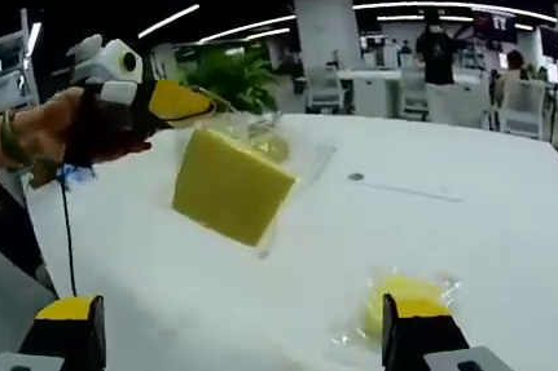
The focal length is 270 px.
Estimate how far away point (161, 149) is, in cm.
112.4
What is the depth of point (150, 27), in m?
4.674
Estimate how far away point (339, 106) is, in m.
3.161
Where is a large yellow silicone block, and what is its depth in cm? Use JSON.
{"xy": [231, 189], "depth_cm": 19.3}
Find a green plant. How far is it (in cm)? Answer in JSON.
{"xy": [238, 79], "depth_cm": 77.8}
